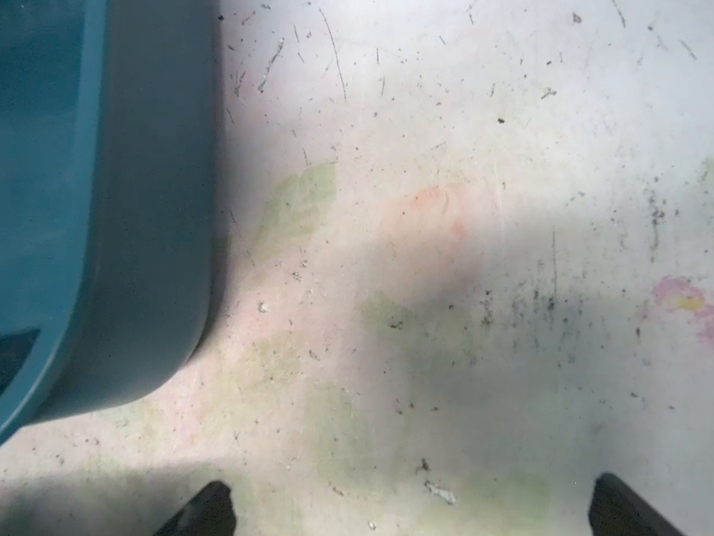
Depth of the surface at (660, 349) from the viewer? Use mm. About 118 mm from the camera.
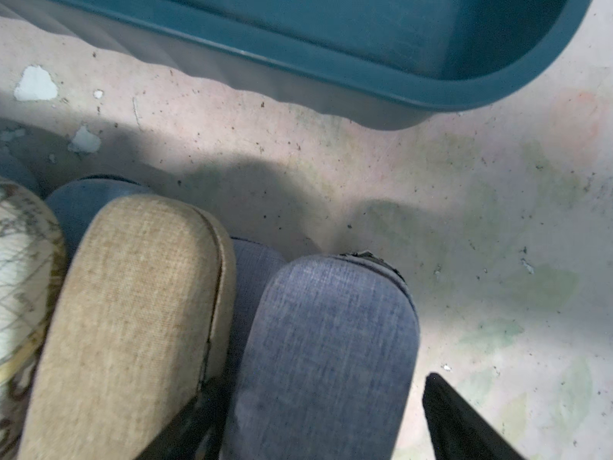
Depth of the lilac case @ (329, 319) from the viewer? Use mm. About 79 mm from the camera.
